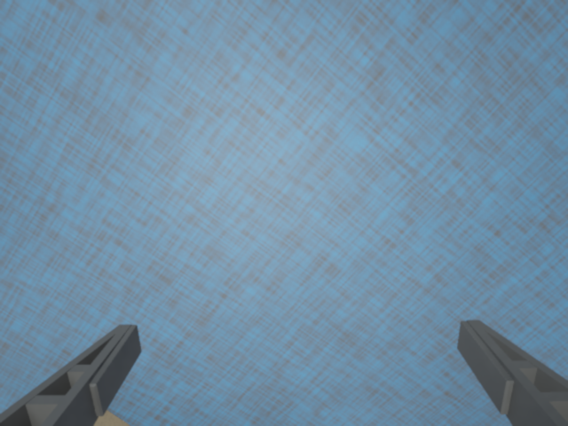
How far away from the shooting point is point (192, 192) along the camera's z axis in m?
0.137

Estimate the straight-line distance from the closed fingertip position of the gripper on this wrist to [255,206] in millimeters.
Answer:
55

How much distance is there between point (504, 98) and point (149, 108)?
0.124 meters

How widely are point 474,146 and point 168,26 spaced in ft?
0.376

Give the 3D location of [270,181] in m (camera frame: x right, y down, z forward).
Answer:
(-0.005, -0.012, 0.136)

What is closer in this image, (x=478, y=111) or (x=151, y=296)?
(x=478, y=111)

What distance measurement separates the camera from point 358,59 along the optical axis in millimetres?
122

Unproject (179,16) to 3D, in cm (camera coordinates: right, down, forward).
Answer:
(-3.4, -6.4, 11.8)

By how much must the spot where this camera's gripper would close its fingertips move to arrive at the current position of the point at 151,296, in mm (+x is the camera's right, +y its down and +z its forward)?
(-60, 1, 51)

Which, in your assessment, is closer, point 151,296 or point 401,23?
point 401,23

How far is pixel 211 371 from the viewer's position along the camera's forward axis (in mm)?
164

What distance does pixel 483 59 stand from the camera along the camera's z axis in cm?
12.2

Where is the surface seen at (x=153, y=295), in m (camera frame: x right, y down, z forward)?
(-0.055, 0.035, 0.152)

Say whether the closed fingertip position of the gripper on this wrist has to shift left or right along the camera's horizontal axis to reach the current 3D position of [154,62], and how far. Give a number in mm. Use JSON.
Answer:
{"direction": "left", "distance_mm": 48}

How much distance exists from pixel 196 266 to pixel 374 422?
0.115m

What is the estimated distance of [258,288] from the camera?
150 mm

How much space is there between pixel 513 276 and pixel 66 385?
0.158 meters

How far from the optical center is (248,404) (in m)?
0.170

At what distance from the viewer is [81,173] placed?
13.5cm

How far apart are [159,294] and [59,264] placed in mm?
42

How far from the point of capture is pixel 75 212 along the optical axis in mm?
140

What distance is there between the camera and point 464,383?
165 mm

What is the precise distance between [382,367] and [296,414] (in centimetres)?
4.7
